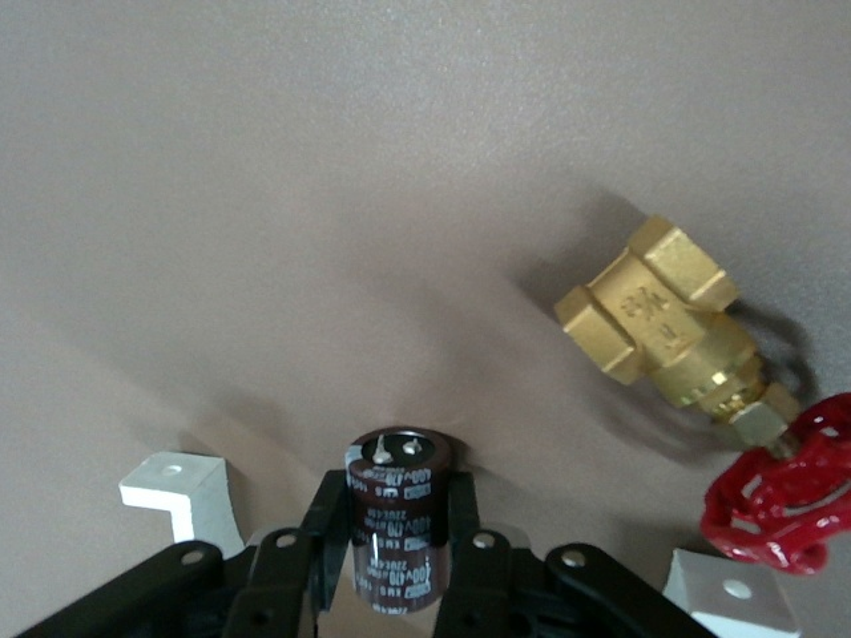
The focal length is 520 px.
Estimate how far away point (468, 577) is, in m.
0.101
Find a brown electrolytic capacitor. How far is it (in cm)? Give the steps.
Position in the image: (400, 487)
Edge pixels: (399, 427), (399, 613)
Span in pixels = 613 - 427 = 186 px
Physical span: about 5.3 cm
Depth = focal length * physical span / span in pixels = 520 * 5.3 / 186 = 14.8 cm
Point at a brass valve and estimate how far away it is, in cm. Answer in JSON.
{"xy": [658, 320], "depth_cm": 11.6}
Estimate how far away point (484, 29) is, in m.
0.129
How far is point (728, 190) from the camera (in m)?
0.126
